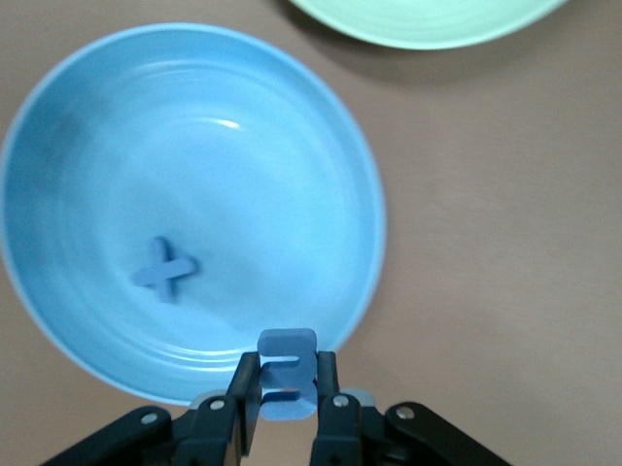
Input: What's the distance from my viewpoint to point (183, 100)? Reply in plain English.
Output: I'd estimate 199mm.
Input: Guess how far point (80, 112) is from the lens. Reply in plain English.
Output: Somewhere near 193mm.
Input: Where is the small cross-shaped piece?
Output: in the blue dish
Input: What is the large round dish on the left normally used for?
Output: holding or serving food
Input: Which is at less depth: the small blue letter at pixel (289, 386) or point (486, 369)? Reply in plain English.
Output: The small blue letter at pixel (289, 386) is closest.
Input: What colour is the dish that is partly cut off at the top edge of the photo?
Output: It is light green.
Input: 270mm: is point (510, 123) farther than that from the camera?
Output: Nope.
